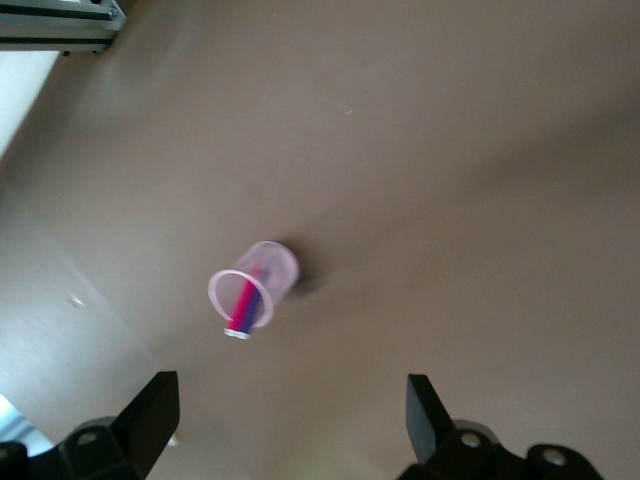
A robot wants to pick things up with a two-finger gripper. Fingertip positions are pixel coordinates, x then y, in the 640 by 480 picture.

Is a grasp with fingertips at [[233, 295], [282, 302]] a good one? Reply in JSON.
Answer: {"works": true}

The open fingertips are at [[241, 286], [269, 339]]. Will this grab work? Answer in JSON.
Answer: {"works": false, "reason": "slips"}

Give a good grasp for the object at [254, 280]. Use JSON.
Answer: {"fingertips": [[234, 266], [278, 316]]}

